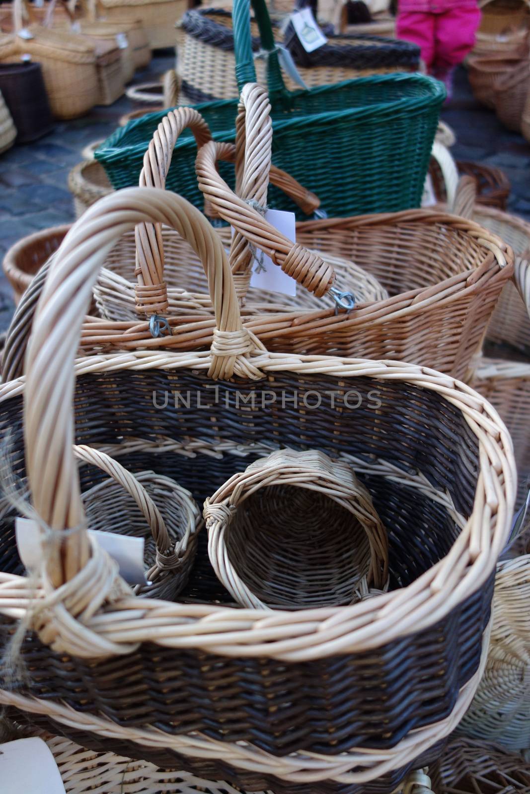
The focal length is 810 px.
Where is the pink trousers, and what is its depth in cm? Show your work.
Pixel: (440, 35)
Edge pixels: (397, 33), (474, 37)
Size in pixels = √((474 − 397)² + (37 − 33)²) = 77 px
Physical size ≈ 20.3 cm
Distance from the camera = focal length × physical size ÷ size in pixels = 810 × 20.3 ÷ 77 = 213.5 cm
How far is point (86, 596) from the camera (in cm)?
63.6
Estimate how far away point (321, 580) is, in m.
0.96
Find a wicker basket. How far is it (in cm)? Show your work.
Pixel: (312, 68)
Edge pixels: (179, 54), (417, 61)
Size in pixels = √((417 − 179)² + (61 − 54)²) = 238 px
Physical size ≈ 40.7 cm
Distance from the camera = focal length × physical size ÷ size in pixels = 810 × 40.7 ÷ 238 = 138.5 cm
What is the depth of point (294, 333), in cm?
89.4
